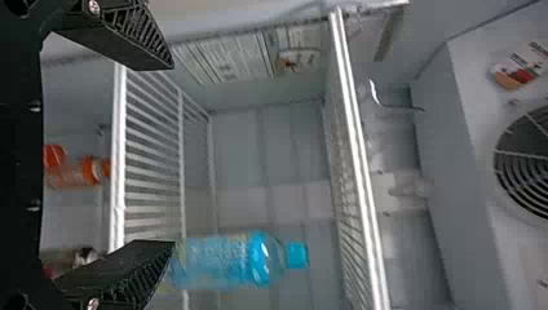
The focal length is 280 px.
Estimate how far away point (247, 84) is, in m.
0.558
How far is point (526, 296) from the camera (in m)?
0.376
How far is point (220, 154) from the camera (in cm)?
68.7
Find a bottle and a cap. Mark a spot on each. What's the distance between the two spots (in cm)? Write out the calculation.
Bottle: pixel (230, 261), depth ~ 32.4 cm
Cap: pixel (295, 248), depth ~ 34.0 cm
Gap in the image plane ~ 7.6 cm
Depth gap = 34.0 - 32.4 = 1.6 cm
Distance = sqrt(gap in the image plane**2 + depth gap**2) = sqrt(7.6**2 + 1.6**2) = 7.8 cm
